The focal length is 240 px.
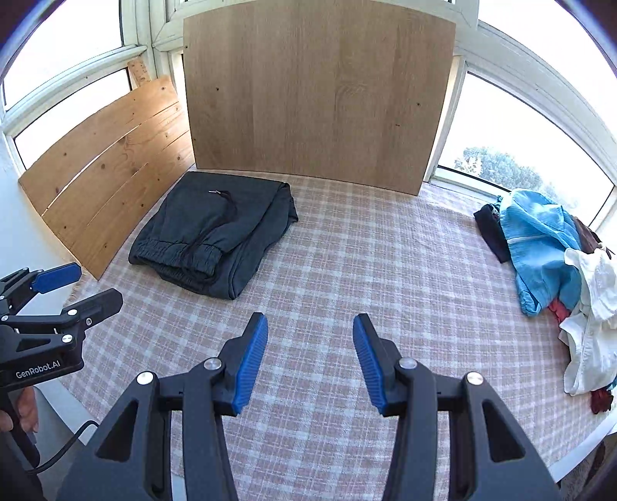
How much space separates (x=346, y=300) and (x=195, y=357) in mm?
242

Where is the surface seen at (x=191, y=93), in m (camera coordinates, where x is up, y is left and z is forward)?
(0.369, 0.266, 0.392)

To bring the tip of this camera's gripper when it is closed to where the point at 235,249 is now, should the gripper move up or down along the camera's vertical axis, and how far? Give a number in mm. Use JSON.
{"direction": "up", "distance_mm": 50}

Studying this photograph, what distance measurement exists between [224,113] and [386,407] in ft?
1.84

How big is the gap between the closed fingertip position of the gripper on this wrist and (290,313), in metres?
0.22

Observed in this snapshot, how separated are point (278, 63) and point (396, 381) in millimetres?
491

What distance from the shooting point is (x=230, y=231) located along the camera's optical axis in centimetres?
38.5

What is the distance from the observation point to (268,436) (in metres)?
0.23

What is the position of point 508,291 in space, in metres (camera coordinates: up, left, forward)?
(-0.069, -0.404, 0.356)

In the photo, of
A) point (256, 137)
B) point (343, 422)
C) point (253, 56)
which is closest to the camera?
point (343, 422)

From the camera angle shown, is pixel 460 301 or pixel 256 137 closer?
pixel 460 301

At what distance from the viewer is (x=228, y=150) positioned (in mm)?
503

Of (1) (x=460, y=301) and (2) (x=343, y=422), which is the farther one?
(1) (x=460, y=301)

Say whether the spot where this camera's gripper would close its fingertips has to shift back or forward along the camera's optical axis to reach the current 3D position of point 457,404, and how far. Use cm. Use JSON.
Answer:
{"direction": "back", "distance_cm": 6.9}

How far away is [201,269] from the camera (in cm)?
34.0

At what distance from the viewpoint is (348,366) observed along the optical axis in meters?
0.29

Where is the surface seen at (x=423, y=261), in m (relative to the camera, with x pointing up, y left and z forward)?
(-0.007, -0.208, 0.399)

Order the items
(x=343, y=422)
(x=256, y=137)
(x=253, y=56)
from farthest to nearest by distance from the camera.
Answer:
(x=256, y=137), (x=253, y=56), (x=343, y=422)

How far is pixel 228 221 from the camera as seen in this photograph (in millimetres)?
408

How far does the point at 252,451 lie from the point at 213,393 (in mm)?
250

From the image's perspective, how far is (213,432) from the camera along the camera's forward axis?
1.94 inches

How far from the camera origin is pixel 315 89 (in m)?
0.36

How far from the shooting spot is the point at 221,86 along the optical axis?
38.2 cm

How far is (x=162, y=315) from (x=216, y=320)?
102 mm

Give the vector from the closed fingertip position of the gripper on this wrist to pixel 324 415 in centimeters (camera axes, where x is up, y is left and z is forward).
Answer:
(-16.2, -1.8, 12.3)

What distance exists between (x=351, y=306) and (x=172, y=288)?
304 millimetres
